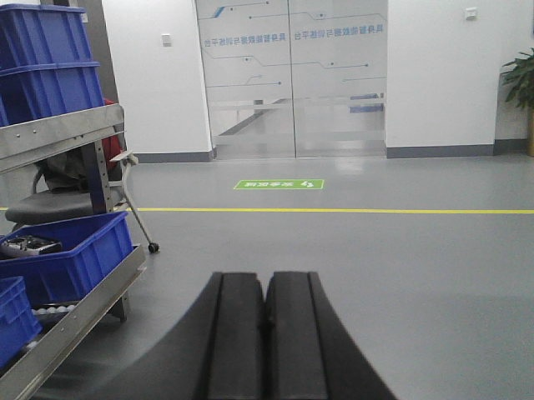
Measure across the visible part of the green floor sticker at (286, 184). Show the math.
True size ~ 71.5 cm
Edge pixels: (237, 184), (323, 184)
Size in pixels = 323 - 237 = 86 px
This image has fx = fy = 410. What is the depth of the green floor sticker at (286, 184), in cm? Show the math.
Distance from the camera = focal length * true size / size in pixels = 410 * 71.5 / 86 = 340.9 cm
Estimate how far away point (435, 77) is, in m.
3.739
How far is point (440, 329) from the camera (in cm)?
150.6
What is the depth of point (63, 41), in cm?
129.2
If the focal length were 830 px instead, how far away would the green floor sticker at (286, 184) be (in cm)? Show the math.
Distance from the camera = focal length * true size / size in pixels = 830 * 71.5 / 86 = 690.1 cm
